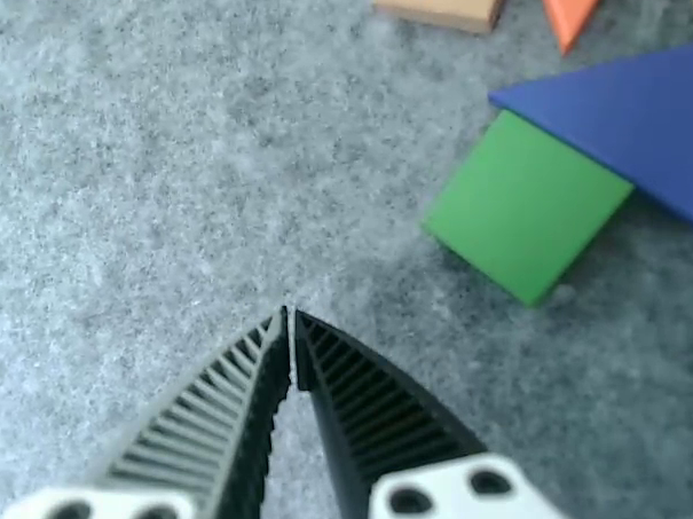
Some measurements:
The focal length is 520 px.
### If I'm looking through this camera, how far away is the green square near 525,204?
about 126mm

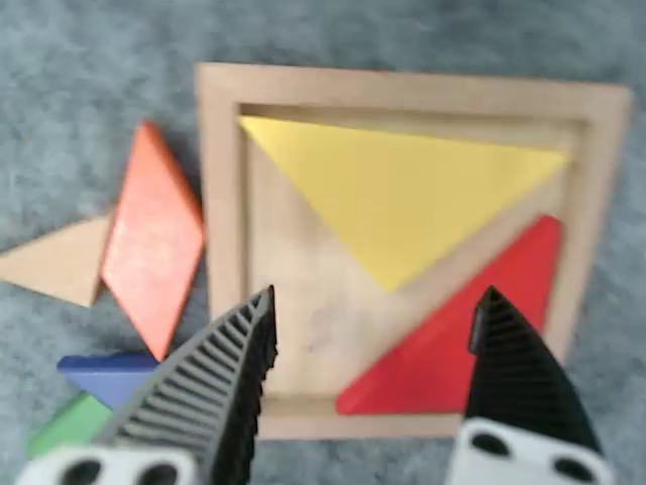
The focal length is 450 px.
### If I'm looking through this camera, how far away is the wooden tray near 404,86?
about 126mm

